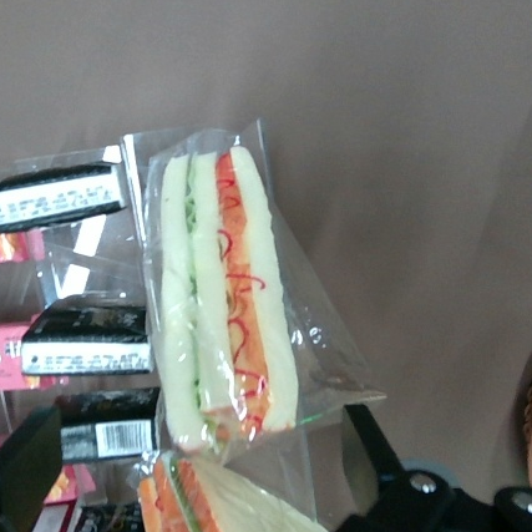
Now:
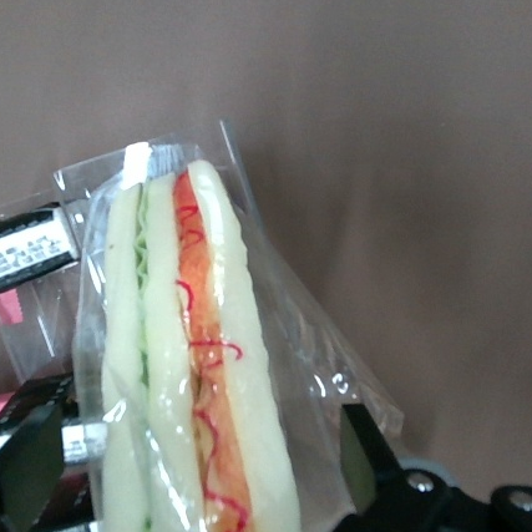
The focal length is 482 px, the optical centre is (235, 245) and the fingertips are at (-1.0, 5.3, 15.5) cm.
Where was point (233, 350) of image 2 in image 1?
[259, 282]
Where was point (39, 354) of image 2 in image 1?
[47, 292]
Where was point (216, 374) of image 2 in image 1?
[246, 296]
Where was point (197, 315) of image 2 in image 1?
[233, 256]
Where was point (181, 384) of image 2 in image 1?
[220, 300]
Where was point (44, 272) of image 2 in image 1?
[93, 214]
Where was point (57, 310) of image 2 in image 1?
[67, 258]
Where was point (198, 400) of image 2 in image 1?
[232, 312]
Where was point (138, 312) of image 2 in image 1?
[188, 248]
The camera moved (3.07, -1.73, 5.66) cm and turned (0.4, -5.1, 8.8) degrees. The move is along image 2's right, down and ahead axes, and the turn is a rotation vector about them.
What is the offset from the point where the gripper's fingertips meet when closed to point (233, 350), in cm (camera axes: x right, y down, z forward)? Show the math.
In image 1: (259, 282)
Lens distortion: small
Without the rotation = (259, 282) rotated by (-0.4, 5.1, -8.8) degrees = (308, 278)
Shift in x = 308 - 233 = 75 px
Pixels from centre = 308 - 235 = 73 px
Depth = (focal length × move right - pixels from centre × move ahead) / shift = (482 × 3.07 - 73 × 5.66) / 75 = (1479.74 - 413.18) / 75 = 1066.56 / 75 = 14.2 cm
Right of the camera = (x - centre x) × depth / focal length = (233 - 235) × 14.2 / 482 = -0.1 cm
Down from the camera = (y - centre y) × depth / focal length = (350 - 245) × 14.2 / 482 = 3.1 cm
Offset = (right, down, depth) - fingertips = (-0.1, 3.1, 14.2) - (-1.0, 5.3, 15.5) = (0.9, -2.2, -1.3) cm
Between the fingers? no
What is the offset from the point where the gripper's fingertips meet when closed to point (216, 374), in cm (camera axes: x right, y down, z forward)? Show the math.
In image 1: (246, 296)
Lens distortion: small
Without the rotation = (246, 296) rotated by (-0.4, 5.1, -8.8) degrees = (297, 294)
Shift in x = 297 - 216 = 81 px
Pixels from centre = 297 - 235 = 62 px
Depth = (focal length × move right - pixels from centre × move ahead) / shift = (482 × 3.07 - 62 × 5.66) / 81 = (1479.74 - 350.92) / 81 = 1128.82 / 81 = 13.9 cm
Right of the camera = (x - centre x) × depth / focal length = (216 - 235) × 13.9 / 482 = -0.5 cm
Down from the camera = (y - centre y) × depth / focal length = (374 - 245) × 13.9 / 482 = 3.7 cm
Offset = (right, down, depth) - fingertips = (-0.5, 3.7, 13.9) - (-1.0, 5.3, 15.5) = (0.5, -1.6, -1.6) cm
Between the fingers? maybe
